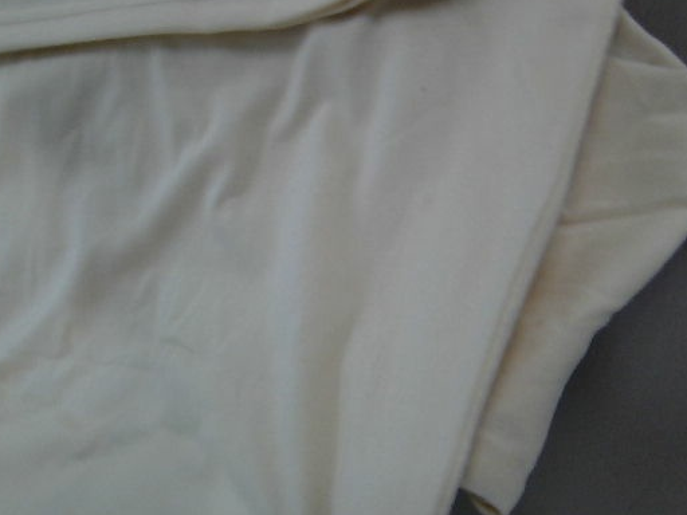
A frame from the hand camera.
[INFO] pixel [682, 200] distance from lens: 0.213 m.
[INFO] pixel [95, 52] depth from viewpoint: 0.251 m.
[INFO] direct distance pixel [624, 392]–pixel [82, 58]: 0.247 m.
[INFO] pixel [82, 58] depth from viewpoint: 0.252 m.
[INFO] pixel [678, 419] distance from viewpoint: 0.223 m.
